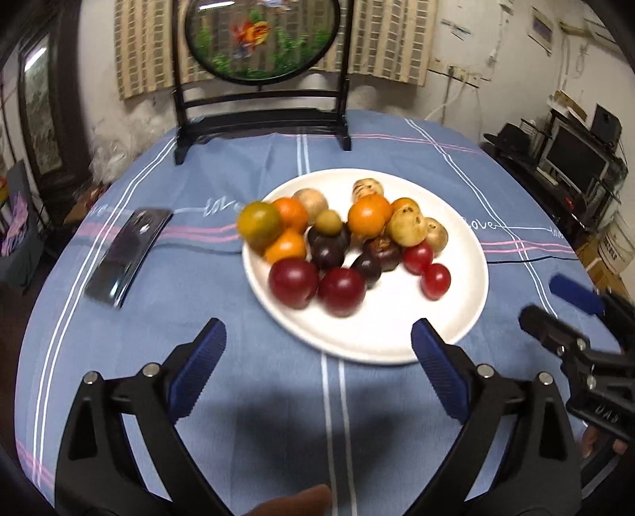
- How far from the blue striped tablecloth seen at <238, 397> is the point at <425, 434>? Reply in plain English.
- Straight-line distance, the point at <425, 434> to the blue striped tablecloth seen at <238, 397>: 149mm.
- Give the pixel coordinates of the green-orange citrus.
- <260, 225>
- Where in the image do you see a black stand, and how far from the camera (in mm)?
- <262, 119>, 444mm
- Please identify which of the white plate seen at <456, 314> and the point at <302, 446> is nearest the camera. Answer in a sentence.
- Weighing the white plate seen at <456, 314> against the point at <302, 446> for camera distance, the nearer is the point at <302, 446>.
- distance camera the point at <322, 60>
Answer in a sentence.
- The scene depth at the point at <322, 60> is 799mm.
